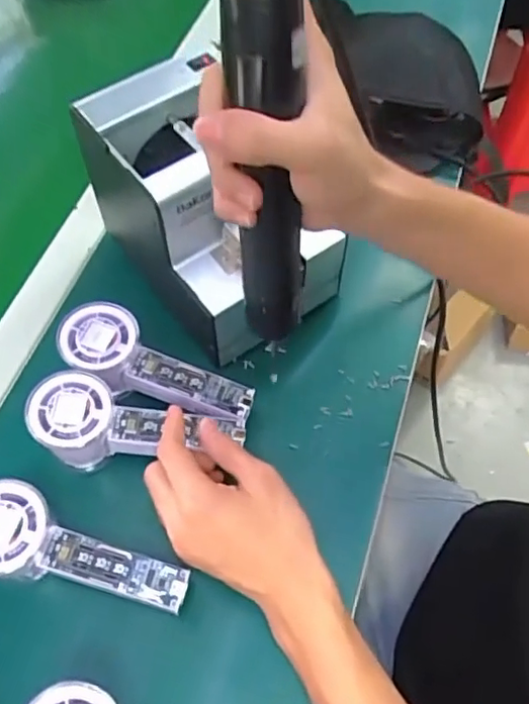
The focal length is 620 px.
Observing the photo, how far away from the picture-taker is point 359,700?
346 mm

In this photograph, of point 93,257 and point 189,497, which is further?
point 93,257

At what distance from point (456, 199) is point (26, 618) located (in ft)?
1.273

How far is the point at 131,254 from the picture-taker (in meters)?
0.555

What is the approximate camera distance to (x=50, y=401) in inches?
16.65

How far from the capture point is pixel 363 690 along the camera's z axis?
0.349 m

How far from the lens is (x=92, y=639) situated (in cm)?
42.9

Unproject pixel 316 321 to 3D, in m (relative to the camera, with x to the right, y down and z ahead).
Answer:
(0.043, -0.026, 0.527)

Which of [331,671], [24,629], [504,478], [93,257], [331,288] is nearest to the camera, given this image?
[331,671]

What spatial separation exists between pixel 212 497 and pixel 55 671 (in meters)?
0.173

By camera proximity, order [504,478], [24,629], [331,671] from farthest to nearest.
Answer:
1. [504,478]
2. [24,629]
3. [331,671]

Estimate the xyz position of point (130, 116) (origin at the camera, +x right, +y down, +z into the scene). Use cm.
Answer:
(-9.4, -16.6, 43.4)

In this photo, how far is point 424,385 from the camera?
127.9 cm

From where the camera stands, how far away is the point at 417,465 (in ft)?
4.039

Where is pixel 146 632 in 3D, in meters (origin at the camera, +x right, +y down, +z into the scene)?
(-0.083, 0.198, 0.436)

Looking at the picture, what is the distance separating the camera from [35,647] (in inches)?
16.48

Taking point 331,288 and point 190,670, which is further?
point 331,288

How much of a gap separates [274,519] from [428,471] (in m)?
0.899

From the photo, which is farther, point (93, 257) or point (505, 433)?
point (505, 433)

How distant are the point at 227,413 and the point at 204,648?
16.5 cm

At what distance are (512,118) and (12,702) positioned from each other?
1.453 metres

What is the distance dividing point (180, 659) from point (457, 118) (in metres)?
0.529

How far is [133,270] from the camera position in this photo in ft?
1.832
